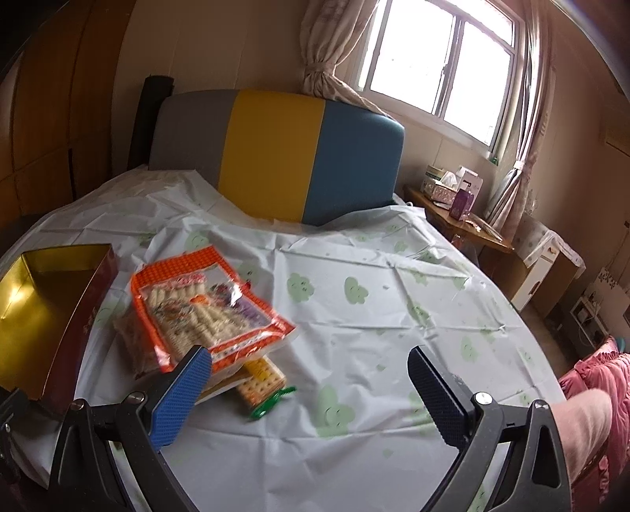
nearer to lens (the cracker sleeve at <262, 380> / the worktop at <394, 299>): cracker sleeve
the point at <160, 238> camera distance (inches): 15.2
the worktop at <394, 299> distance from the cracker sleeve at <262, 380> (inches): 11.1
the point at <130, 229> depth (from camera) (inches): 16.1
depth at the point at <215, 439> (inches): 7.1
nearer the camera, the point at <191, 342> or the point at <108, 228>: point at <191, 342>
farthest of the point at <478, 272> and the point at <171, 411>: point at <478, 272>
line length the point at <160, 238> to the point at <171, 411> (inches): 16.1
